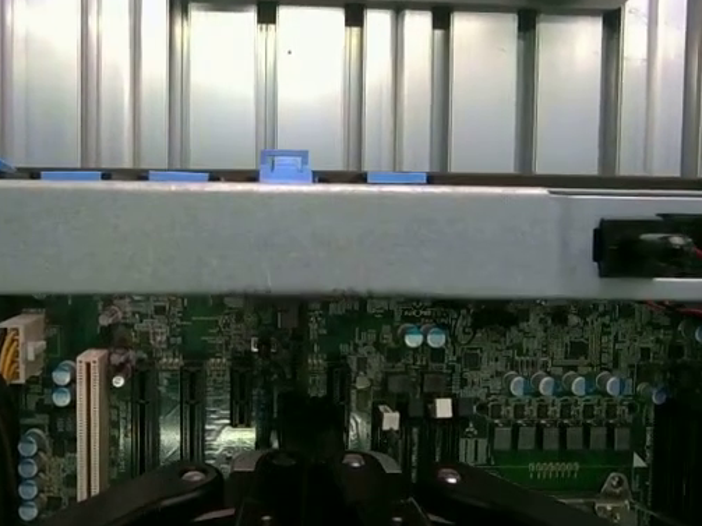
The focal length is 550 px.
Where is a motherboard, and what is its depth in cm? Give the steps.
Pixel: (539, 392)
Endpoints: (19, 408), (652, 415)
Span in the image = √((652 − 19)² + (415 − 408)²) = 633 px
Actual span ≈ 27.2 cm
Depth = focal length × actual span / span in the image = 550 × 27.2 / 633 = 23.6 cm
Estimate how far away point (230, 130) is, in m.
0.247
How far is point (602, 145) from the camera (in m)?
0.253
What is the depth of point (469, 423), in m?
0.234
